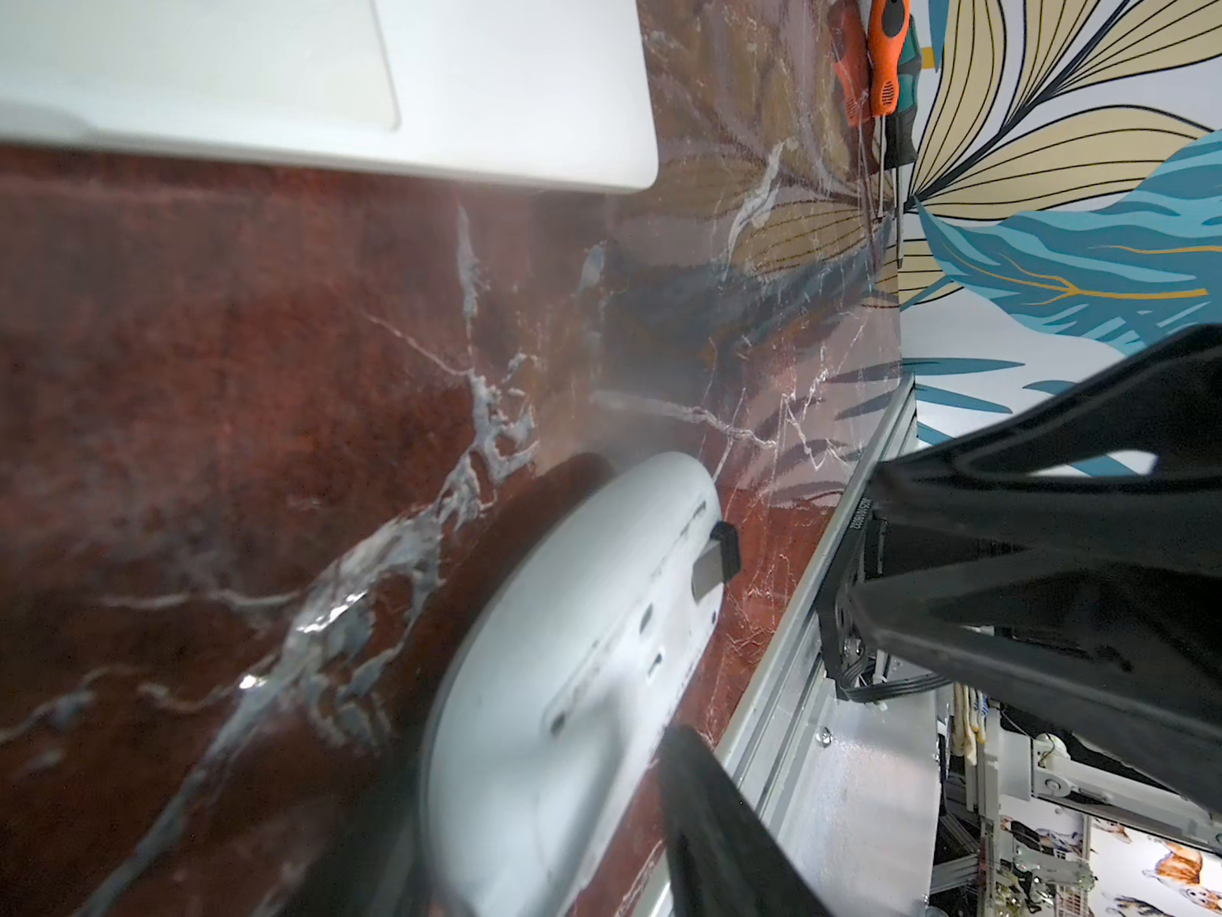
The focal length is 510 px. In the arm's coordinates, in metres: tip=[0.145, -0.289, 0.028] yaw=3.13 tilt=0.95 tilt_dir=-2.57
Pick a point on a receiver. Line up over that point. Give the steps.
Receiver: pixel (716, 555)
Spot straight below the gripper: (548, 745)
Gap right in the picture ≈ 0.060 m
Gap up in the picture ≈ 0.025 m
Picture right, in the arm's axes = (cos(yaw), sin(yaw)) = (cos(3.13), sin(3.13)) = (-1.000, 0.012)
Picture up, in the arm's axes = (-sin(yaw), cos(yaw)) = (-0.012, -1.000)
Move = gap right × picture right + gap up × picture up = 0.060 × (-1.000, 0.012) + 0.025 × (-0.012, -1.000) = (-0.060, -0.024) m
Target = tip + move = (0.145, -0.289) + (-0.060, -0.024) = (0.085, -0.313) m
Distance to move = √((-0.060)² + (-0.024)²) = 0.065 m
Lined up already (within 0.02 m)? 0.065 ≥ 0.02, so no
